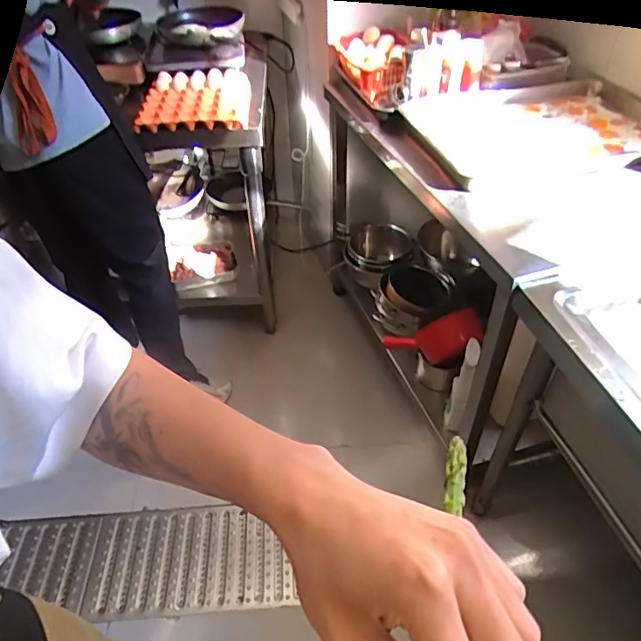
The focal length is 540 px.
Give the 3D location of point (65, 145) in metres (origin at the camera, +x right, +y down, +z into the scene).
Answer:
(-0.521, -0.358, 1.096)

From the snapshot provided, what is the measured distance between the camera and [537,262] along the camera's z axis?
3.071ft

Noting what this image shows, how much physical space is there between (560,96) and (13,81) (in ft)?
4.32

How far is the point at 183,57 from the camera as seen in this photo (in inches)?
56.13

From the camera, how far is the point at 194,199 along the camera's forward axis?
1.88 metres

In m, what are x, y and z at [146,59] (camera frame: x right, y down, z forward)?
(-0.469, -0.701, 1.442)

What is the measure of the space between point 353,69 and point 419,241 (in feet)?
1.91

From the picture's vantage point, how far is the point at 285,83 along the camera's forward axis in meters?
1.61

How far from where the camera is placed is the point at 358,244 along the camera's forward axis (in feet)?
5.87

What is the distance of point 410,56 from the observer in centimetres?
108.9

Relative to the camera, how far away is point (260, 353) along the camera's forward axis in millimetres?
1934

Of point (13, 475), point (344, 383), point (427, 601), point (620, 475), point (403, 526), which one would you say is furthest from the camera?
point (344, 383)

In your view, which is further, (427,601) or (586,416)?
(586,416)

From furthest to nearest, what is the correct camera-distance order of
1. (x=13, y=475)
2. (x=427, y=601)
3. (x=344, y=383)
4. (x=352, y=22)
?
(x=344, y=383) > (x=352, y=22) > (x=13, y=475) > (x=427, y=601)

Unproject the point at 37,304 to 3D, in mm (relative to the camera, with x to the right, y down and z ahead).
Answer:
(-176, -10, 334)

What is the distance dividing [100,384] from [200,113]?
1.03 m

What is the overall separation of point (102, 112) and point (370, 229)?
0.91 meters

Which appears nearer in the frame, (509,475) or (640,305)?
(640,305)

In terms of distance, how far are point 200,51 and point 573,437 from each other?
49.98 inches

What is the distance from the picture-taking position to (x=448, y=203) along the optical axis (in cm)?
110.3

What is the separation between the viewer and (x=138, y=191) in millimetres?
1232

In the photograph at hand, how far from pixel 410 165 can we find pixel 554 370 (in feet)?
1.69

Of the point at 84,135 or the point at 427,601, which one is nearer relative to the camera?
the point at 427,601
